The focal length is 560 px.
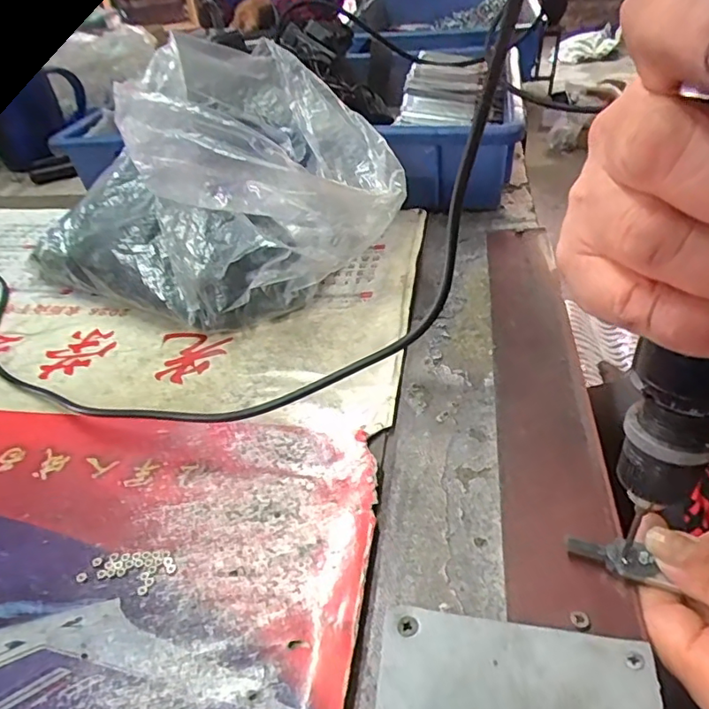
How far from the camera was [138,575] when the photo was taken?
250mm

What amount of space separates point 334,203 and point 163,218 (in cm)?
12.4

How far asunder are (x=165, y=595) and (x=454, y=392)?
180mm

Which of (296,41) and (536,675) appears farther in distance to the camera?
(296,41)

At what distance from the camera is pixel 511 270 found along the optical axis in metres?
0.409

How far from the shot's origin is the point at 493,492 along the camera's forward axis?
0.878 feet

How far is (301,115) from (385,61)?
27.9cm

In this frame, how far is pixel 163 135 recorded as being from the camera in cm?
36.2

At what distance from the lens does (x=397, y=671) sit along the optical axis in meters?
0.203

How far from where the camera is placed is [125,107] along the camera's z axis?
0.362 metres

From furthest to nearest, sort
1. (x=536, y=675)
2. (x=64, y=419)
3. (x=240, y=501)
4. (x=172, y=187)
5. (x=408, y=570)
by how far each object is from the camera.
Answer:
(x=172, y=187) → (x=64, y=419) → (x=240, y=501) → (x=408, y=570) → (x=536, y=675)

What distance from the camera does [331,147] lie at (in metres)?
0.436

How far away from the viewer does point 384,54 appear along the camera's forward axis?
0.647 metres

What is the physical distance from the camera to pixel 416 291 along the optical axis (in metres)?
0.400

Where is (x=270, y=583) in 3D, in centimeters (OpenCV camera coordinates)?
(-3.6, 9.8, 24.1)

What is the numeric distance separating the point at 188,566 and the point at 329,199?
226 mm

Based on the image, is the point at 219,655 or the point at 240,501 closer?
the point at 219,655

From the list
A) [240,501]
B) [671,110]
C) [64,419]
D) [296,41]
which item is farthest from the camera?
[296,41]

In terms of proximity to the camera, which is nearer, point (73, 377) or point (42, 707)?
point (42, 707)

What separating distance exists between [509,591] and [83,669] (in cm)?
17.1

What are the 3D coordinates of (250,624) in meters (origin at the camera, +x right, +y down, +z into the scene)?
(-0.042, 0.109, 0.227)

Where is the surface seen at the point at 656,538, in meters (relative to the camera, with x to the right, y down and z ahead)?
(0.120, 0.073, 0.222)

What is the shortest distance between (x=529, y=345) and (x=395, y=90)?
1.482ft
